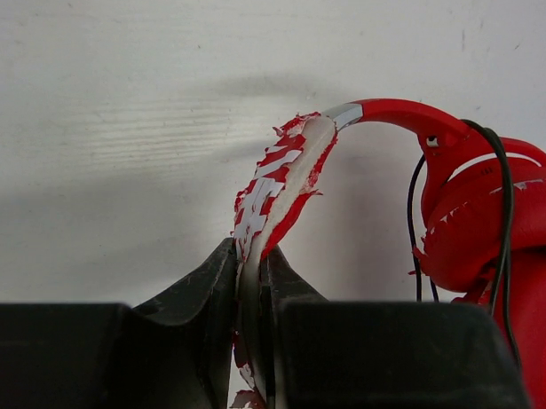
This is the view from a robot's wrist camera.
(1) Can you tell how far the earcups at pixel column 483, row 223 is from the camera?
Solution: 15.5 cm
(2) How long would a straight line from the headband at pixel column 283, row 178 to the earcups at pixel column 483, row 223 be?
Solution: 10.0 cm
(3) Who is nearer to the camera, the headband at pixel column 283, row 178 or the point at column 3, row 202?
Solution: the headband at pixel column 283, row 178
(4) How far into the scene is the point at column 320, row 154, counting from the camera?
Solution: 12.0 cm
(5) Judging from the image, how far is the point at column 375, row 96 from the point at column 200, row 327?
Solution: 22.6 cm
